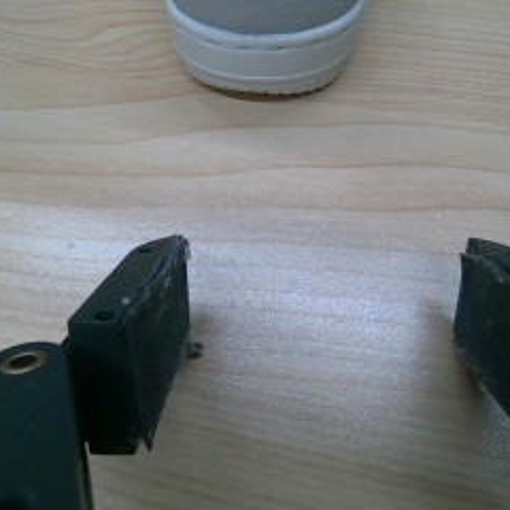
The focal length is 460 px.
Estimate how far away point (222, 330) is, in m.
0.107
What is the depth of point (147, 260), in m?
0.075
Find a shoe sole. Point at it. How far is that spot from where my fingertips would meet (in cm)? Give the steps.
Where the fingertips would meet: at (322, 281), depth ≈ 11.2 cm
Shoe sole: at (279, 62), depth ≈ 12.7 cm
Ahead = object depth − fingertip depth = 12.7 − 11.2 = 1.5 cm
Right of the fingertips ≈ -1.1 cm
Down from the fingertips ≈ -6.0 cm
Straight-line distance = √(ahead² + right² + down²) = √(1.5² + (-1.1)² + (-6.0)²) = 6.3 cm
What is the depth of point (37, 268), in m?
0.114
